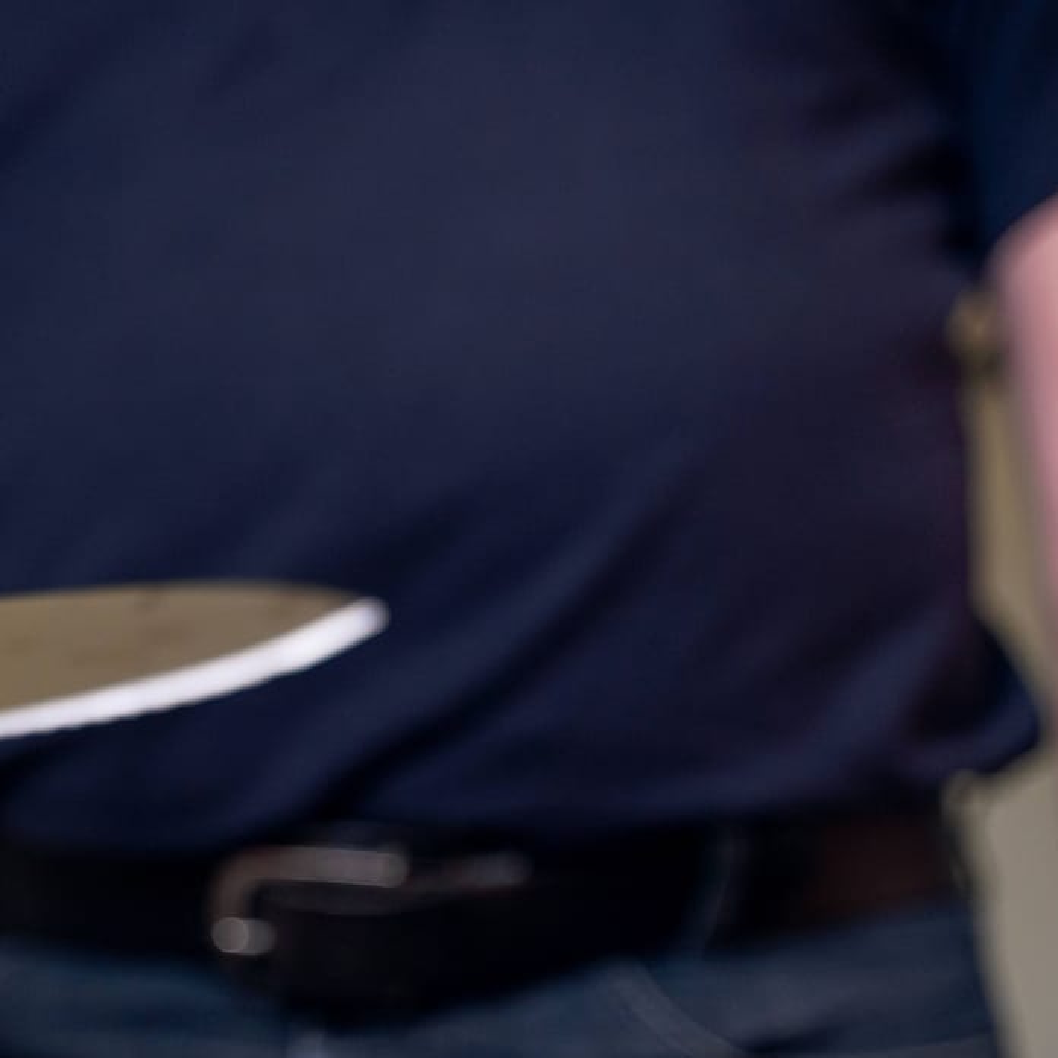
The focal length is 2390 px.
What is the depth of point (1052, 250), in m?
0.831
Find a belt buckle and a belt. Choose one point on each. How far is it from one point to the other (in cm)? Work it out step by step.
Belt buckle: at (371, 918), depth: about 78.1 cm
Belt: at (432, 899), depth: about 78.1 cm
Gap in the image plane: about 2.1 cm
Depth gap = 78.1 - 78.1 = 0.0 cm
Total distance = sqrt(gap in the image plane^2 + depth gap^2) = sqrt(2.1^2 + 0.0^2) = 2.1 cm
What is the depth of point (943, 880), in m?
0.820
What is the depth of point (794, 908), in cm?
79.8
